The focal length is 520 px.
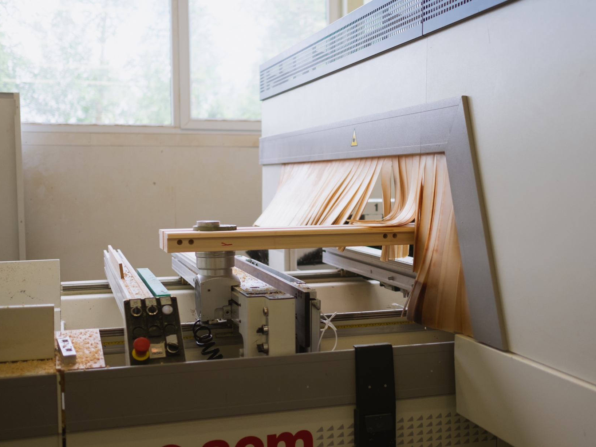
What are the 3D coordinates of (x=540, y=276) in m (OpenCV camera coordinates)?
(0.50, 0.11, 1.08)

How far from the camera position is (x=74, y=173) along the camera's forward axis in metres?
3.74

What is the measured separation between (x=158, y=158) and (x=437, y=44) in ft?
9.57

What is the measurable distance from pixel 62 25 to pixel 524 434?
3.80 meters

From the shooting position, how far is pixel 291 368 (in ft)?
3.88

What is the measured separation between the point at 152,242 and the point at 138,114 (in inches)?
37.9

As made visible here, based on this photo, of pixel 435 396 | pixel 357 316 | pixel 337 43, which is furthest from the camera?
pixel 337 43

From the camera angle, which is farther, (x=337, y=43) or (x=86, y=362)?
(x=337, y=43)

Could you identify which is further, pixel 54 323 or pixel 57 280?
pixel 57 280

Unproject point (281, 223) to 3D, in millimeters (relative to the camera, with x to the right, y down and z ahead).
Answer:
(-64, -1, 2052)

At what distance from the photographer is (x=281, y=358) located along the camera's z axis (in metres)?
1.17

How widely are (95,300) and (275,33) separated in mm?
2959

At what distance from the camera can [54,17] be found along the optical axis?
3.67 meters

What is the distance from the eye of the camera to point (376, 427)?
4.03 feet

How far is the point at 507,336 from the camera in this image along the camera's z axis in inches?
46.6

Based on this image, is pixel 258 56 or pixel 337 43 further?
pixel 258 56

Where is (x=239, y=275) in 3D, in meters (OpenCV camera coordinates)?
(-0.18, 0.16, 1.63)

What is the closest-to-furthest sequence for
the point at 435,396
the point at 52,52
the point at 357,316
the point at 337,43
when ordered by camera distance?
the point at 435,396
the point at 357,316
the point at 337,43
the point at 52,52

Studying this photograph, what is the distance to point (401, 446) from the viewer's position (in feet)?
4.22

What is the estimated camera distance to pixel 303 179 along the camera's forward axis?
218 cm

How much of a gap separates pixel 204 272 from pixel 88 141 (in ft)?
8.93

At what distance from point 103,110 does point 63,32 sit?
1.88ft

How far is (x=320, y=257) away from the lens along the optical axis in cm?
366
